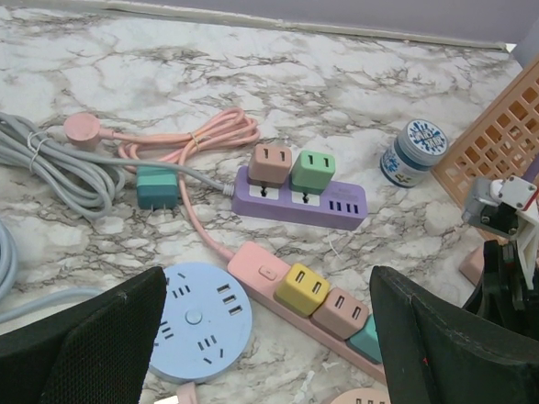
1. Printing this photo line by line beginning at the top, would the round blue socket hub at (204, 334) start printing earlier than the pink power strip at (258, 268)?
No
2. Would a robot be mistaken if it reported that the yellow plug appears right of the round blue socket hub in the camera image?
No
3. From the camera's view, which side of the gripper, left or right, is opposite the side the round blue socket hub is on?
Right
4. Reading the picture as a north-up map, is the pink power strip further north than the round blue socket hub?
Yes
